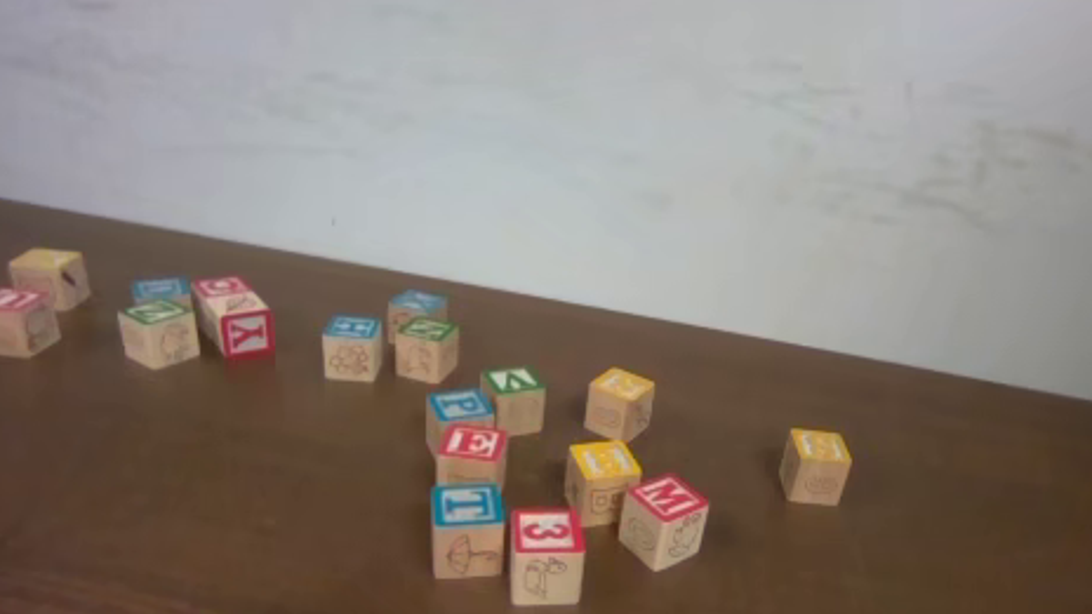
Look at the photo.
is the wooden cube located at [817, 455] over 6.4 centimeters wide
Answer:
no
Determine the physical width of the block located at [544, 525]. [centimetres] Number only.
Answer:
3.1
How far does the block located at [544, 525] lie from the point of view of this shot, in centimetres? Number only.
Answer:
33.8
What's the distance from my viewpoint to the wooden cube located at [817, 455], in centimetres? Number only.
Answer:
42.4
